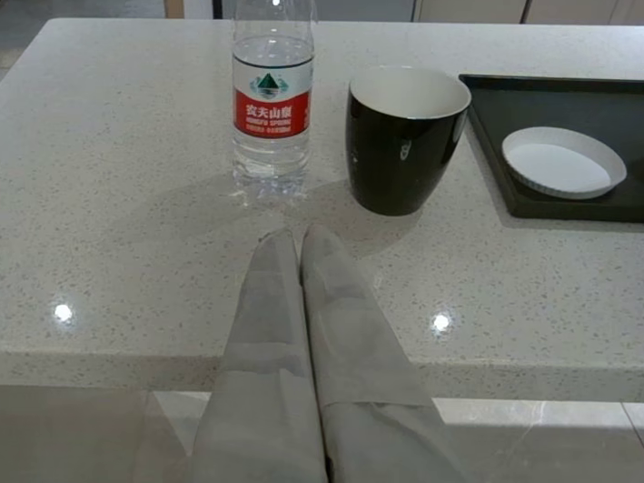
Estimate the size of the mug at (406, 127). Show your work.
True span ≈ 12.1 cm
Endpoints: (401, 215), (411, 67)
Span in pixels = √((411 − 401)² + (215 − 67)²) = 148 px
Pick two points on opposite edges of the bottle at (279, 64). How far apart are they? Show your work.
True span ≈ 5.9 cm
Endpoints: (233, 62), (312, 66)
Span in pixels = √((312 − 233)² + (66 − 62)²) = 79 px
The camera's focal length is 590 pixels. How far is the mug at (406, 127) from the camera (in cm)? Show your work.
Distance from the camera = focal length × true span / span in pixels = 590 × 12.1 / 148 = 48.2 cm
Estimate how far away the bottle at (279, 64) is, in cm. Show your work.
Distance from the camera = focal length × true span / span in pixels = 590 × 5.9 / 79 = 44.1 cm
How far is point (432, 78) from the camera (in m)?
0.474
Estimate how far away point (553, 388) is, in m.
0.392
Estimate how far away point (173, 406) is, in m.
1.253
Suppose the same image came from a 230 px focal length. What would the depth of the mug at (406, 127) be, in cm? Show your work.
Distance from the camera = focal length × true span / span in pixels = 230 × 12.1 / 148 = 18.8 cm
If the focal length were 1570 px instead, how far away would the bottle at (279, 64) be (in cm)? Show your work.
Distance from the camera = focal length × true span / span in pixels = 1570 × 5.9 / 79 = 117.3 cm
